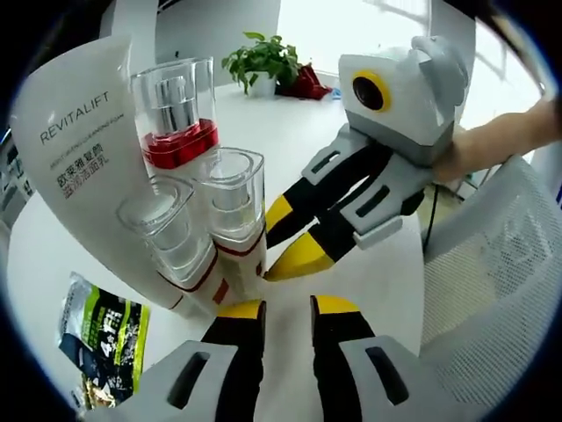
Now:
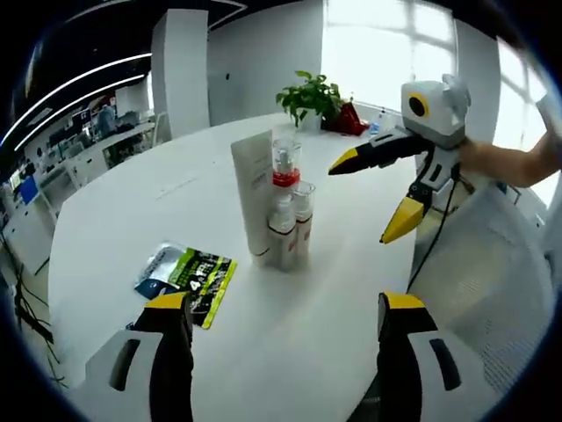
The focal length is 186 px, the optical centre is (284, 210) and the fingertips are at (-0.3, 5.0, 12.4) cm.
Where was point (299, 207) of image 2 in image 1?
[226, 220]
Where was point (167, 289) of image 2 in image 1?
[83, 351]
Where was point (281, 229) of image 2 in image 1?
[177, 281]
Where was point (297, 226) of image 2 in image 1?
[226, 261]
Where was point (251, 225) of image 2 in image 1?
[126, 269]
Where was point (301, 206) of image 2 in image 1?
[231, 215]
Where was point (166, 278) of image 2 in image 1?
[79, 334]
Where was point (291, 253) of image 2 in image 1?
[226, 303]
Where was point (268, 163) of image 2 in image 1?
[110, 114]
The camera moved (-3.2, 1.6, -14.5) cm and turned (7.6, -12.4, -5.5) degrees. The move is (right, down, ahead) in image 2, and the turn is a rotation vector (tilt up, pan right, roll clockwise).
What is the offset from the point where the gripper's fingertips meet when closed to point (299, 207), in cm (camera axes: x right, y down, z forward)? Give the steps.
In image 1: (226, 220)
Lens distortion: small
Corrected for the turn = (226, 220) rotated by (-7.6, 12.4, 5.5) degrees = (266, 241)
Disparity in y = 241 - 207 = 34 px
Pixels from centre = 241 - 210 = 31 px
Depth = (focal length · move down - pixels from centre · move ahead) / disparity = (186 · 1.6 - 31 · (-14.5)) / 34 = (297.6 - (-449.5)) / 34 = 747.1 / 34 = 22.0 cm
Right of the camera = (x - centre x) · depth / focal length = (299 - 284) · 22.0 / 186 = 1.8 cm
Down from the camera = (y - centre y) · depth / focal length = (207 - 210) · 22.0 / 186 = -0.4 cm
Offset = (right, down, depth) - fingertips = (1.8, -0.4, 22.0) - (-0.3, 5.0, 12.4) = (2.1, -5.4, 9.6) cm
Would the fingertips close on that exact spot? no
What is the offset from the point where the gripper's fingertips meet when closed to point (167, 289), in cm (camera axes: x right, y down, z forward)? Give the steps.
In image 1: (83, 351)
Lens distortion: too large to triangulate
Depth ≈ 22.1 cm
Right of the camera ≈ -17.7 cm
Down from the camera ≈ 11.9 cm
Offset = (right, down, depth) - fingertips = (-17.7, 11.9, 22.1) - (-0.3, 5.0, 12.4) = (-17.4, 6.9, 9.7) cm
Would the fingertips close on that exact spot? no
